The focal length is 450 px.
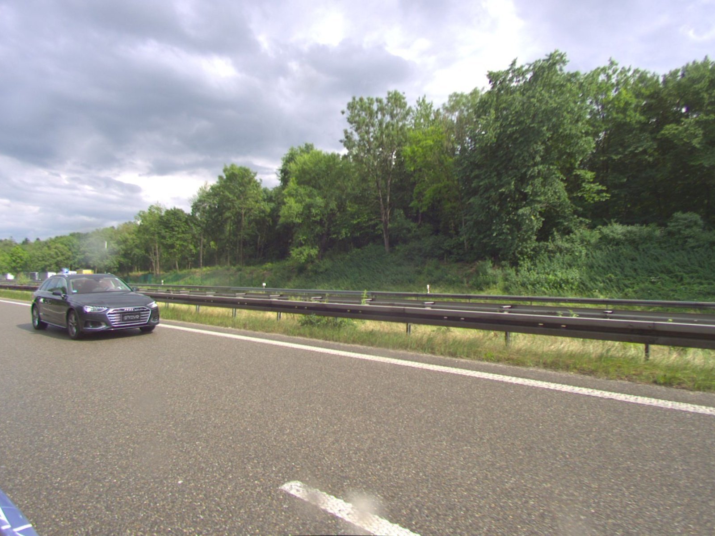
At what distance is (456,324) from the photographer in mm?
7921

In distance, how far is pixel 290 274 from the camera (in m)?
50.8

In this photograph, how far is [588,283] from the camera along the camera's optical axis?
29.5 metres

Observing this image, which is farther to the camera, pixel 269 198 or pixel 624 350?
pixel 269 198

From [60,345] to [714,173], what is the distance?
4110 centimetres

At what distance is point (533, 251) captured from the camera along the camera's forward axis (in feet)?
112

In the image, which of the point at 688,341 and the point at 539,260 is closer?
the point at 688,341

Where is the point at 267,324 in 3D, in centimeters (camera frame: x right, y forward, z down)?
(-219, 1078, 134)

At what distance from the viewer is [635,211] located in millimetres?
41345

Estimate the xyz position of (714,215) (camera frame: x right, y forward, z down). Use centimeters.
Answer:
(3021, 3902, -428)

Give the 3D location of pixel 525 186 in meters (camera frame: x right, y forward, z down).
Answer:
(12.15, 32.81, -5.71)

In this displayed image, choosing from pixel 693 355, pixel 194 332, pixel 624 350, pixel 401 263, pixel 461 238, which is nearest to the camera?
pixel 624 350

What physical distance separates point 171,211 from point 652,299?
237 feet

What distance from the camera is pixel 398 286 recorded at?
38273mm

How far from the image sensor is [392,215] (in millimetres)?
43578

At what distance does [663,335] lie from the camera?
245 inches

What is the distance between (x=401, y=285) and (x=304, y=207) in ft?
44.1

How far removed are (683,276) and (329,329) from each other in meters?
26.2

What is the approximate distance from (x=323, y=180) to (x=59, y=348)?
129ft

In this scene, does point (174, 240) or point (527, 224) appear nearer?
point (527, 224)

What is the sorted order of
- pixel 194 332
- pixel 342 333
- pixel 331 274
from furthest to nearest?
pixel 331 274 > pixel 194 332 > pixel 342 333

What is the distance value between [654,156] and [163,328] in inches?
1683

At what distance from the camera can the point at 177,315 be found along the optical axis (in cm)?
1346
